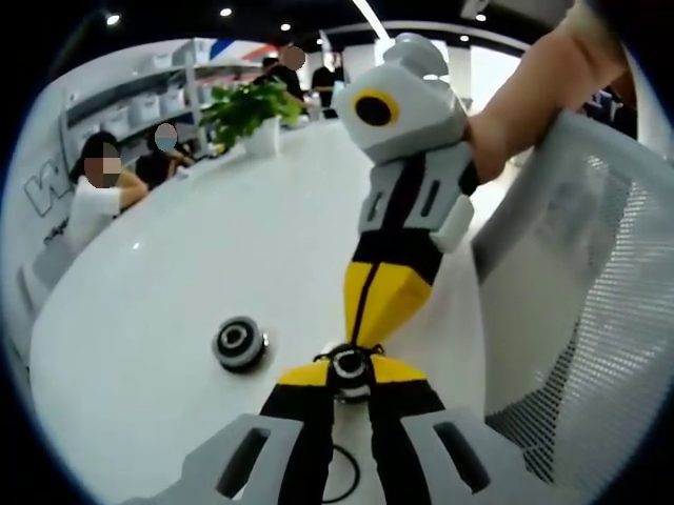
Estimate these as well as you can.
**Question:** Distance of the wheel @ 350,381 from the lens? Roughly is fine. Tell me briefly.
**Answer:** Measured from the camera, the wheel @ 350,381 is 0.11m away.

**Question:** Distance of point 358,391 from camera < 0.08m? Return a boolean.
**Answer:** false

